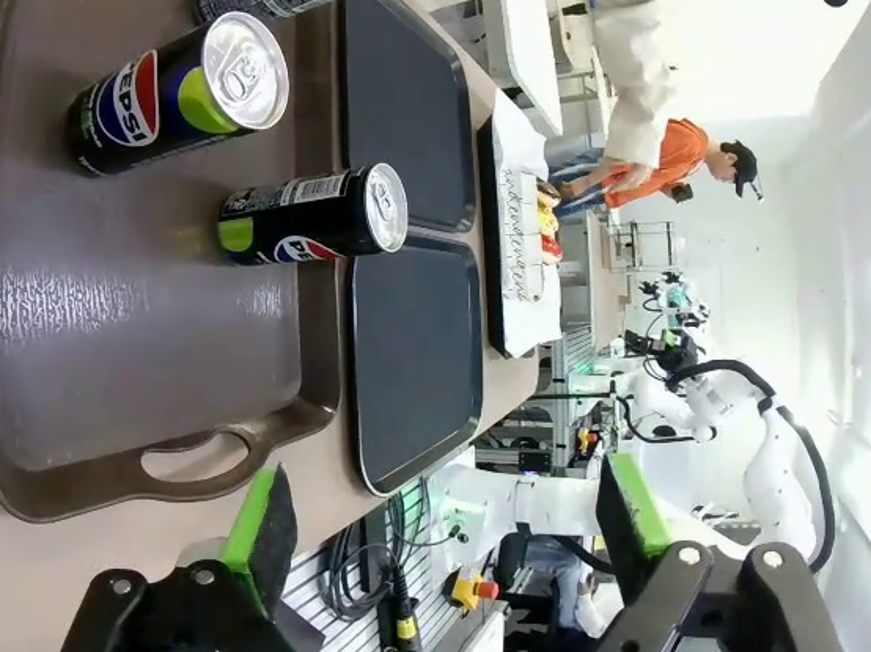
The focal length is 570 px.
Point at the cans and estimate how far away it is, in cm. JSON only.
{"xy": [319, 214], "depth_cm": 31.5}
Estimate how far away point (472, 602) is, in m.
1.064
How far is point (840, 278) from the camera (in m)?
3.020
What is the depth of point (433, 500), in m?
1.009
